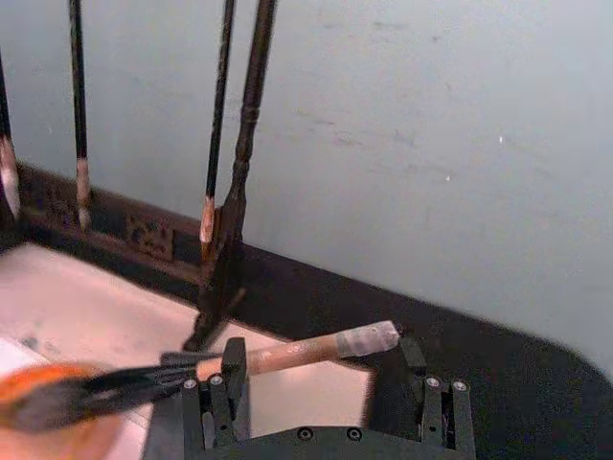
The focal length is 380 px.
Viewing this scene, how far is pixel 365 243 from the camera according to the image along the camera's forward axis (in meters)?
0.468

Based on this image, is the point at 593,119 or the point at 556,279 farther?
the point at 556,279

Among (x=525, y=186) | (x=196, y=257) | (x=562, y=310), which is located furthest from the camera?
(x=562, y=310)

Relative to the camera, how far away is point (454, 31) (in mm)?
358

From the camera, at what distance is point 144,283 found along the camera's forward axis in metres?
0.388

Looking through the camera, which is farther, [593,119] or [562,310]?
[562,310]

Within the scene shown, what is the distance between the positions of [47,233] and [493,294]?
526mm

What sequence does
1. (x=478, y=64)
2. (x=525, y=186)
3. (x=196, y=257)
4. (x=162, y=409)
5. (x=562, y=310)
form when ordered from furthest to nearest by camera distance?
1. (x=562, y=310)
2. (x=525, y=186)
3. (x=478, y=64)
4. (x=196, y=257)
5. (x=162, y=409)

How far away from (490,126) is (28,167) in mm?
447

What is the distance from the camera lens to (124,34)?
45.8 cm

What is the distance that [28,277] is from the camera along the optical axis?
36.7 centimetres

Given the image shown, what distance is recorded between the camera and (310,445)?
0.096 metres

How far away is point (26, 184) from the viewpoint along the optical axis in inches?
13.87

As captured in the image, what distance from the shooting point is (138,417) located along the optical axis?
0.260 meters

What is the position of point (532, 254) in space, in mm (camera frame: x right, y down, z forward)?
(252, 27, 414)

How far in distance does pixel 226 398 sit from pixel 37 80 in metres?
0.588

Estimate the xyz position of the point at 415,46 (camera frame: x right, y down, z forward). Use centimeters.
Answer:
(11.0, -18.3, 37.3)

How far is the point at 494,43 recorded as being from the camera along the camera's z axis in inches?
13.88

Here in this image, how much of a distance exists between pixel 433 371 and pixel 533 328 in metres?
0.172

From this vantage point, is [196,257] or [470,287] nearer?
[196,257]

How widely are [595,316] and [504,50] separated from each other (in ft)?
1.008

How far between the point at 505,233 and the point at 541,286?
7.6 cm

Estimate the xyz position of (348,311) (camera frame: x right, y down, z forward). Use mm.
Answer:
(49, 91, 419)
